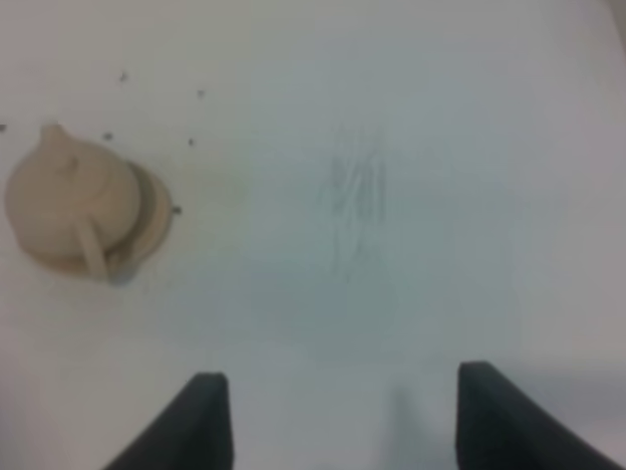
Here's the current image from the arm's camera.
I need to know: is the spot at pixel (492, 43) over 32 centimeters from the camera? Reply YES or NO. YES
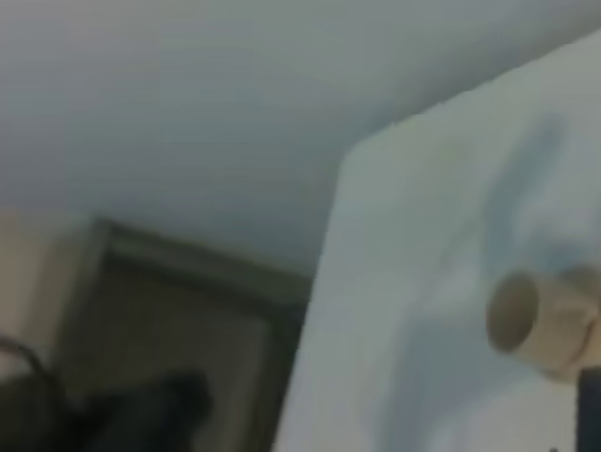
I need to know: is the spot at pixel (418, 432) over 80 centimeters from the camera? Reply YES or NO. NO
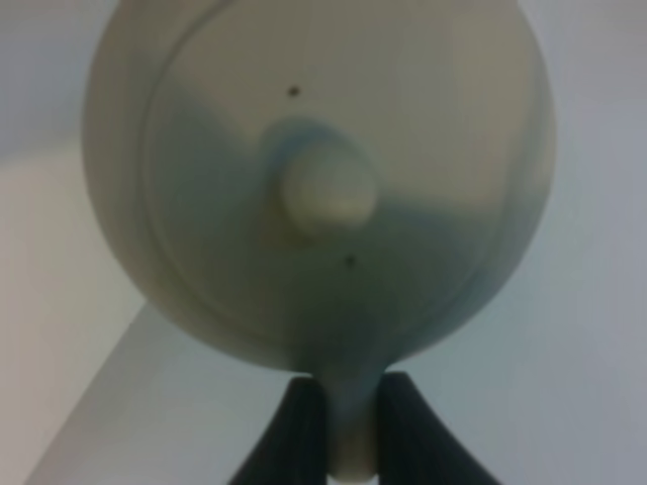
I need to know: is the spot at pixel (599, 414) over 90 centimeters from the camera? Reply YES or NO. NO
